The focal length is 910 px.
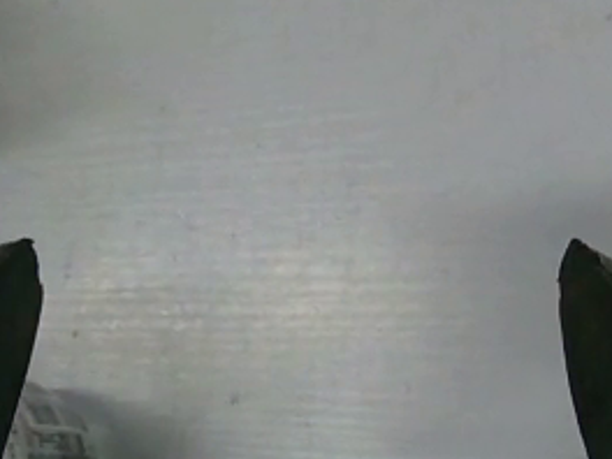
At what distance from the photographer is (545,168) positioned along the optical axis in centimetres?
26.6

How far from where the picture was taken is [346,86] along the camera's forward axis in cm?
29.2

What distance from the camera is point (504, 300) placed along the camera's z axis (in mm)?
261

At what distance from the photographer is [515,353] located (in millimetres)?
256

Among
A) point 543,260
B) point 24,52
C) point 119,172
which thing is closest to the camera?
point 543,260

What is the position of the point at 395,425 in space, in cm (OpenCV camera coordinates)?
(2.5, 5.5, 26.3)

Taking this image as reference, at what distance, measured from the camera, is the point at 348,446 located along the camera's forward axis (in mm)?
265

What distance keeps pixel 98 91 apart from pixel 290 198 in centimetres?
8.5

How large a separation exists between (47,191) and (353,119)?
111 mm

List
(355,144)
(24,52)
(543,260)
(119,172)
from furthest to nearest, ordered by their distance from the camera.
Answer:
(24,52), (119,172), (355,144), (543,260)

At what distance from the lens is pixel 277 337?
0.280m

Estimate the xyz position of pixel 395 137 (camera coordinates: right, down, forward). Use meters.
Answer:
(0.028, -0.029, 0.282)

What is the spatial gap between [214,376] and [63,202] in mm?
83

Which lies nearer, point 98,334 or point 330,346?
point 330,346

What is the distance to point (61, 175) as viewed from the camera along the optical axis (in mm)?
318

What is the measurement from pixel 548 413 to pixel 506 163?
72 mm

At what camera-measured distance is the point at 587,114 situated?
0.870ft

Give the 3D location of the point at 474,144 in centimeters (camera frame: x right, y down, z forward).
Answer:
(5.1, -2.6, 27.4)

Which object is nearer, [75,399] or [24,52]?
[75,399]

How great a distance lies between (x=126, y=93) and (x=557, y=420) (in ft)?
0.582

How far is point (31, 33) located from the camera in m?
0.337

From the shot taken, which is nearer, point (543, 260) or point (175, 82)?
point (543, 260)

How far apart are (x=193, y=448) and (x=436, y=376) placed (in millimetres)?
77
